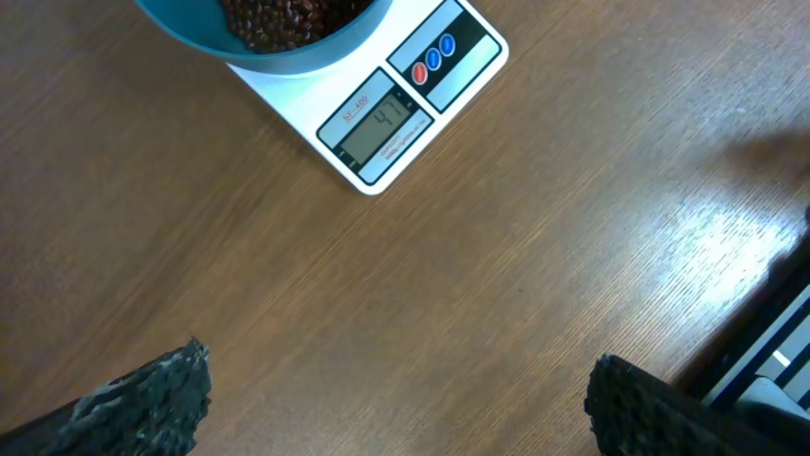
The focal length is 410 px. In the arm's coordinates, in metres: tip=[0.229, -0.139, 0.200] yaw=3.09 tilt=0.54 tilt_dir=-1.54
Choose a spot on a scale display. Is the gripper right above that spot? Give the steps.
Scale display: at (377, 129)
Going straight down, the gripper lands at: (417, 298)
Gap right in the picture ≈ -0.028 m
Gap up in the picture ≈ 0.121 m
Picture right, in the arm's axes = (cos(yaw), sin(yaw)) = (cos(3.09), sin(3.09)) = (-0.999, 0.052)
Picture up, in the arm's axes = (-sin(yaw), cos(yaw)) = (-0.052, -0.999)
Move = gap right · picture right + gap up · picture up = -0.028 · (-0.999, 0.052) + 0.121 · (-0.052, -0.999) = (0.022, -0.122) m
Goal = tip + move = (0.229, -0.139) + (0.022, -0.122) = (0.251, -0.261) m
Distance to move = √(0.022² + (-0.122)²) = 0.124 m
Lined up (within 0.02 m)? 0.124 ≥ 0.02, so no
